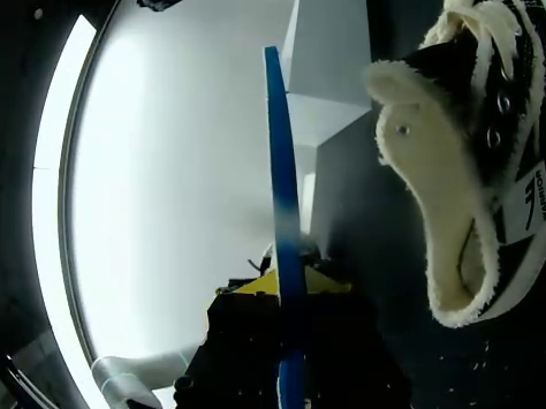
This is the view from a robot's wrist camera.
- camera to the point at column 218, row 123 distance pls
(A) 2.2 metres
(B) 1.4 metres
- B
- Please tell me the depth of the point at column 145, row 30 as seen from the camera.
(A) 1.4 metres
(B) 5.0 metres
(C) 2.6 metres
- A
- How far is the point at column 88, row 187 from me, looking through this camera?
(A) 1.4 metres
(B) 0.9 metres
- A
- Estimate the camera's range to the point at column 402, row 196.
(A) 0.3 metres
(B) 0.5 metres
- A
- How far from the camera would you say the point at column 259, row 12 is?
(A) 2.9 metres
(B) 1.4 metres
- B
